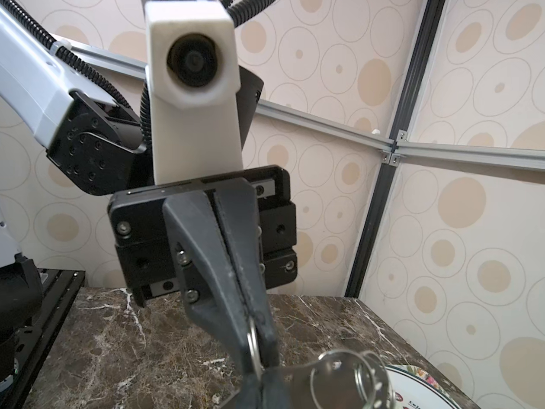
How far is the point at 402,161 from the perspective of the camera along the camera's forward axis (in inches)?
32.39

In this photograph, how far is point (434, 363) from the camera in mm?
643

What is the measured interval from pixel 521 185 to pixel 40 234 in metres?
0.951

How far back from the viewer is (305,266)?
0.840m

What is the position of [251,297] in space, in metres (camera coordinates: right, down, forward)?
(-0.008, 0.031, 0.102)

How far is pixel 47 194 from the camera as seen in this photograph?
22.72 inches

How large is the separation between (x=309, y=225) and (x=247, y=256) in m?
0.710

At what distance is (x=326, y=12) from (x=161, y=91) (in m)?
0.718

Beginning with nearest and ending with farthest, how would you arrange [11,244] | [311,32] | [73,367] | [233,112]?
[233,112], [11,244], [73,367], [311,32]

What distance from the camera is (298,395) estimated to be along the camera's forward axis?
0.260 ft

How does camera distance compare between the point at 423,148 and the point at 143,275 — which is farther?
the point at 423,148

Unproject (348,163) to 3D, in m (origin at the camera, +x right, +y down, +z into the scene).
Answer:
(0.208, -0.102, 0.819)

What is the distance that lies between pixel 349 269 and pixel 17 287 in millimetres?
797

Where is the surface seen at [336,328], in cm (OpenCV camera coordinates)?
(14.7, 26.9, 66.0)

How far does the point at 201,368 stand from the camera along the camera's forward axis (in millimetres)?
443

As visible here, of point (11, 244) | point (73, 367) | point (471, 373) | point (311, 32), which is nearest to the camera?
point (11, 244)

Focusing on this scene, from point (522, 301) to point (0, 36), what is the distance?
2.543ft

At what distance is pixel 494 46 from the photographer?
63.9 centimetres

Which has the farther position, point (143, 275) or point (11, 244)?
point (11, 244)

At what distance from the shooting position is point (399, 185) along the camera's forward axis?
2.688ft

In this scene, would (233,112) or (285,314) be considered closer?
(233,112)

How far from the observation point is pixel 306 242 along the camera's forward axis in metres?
0.824

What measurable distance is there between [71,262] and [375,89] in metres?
0.837
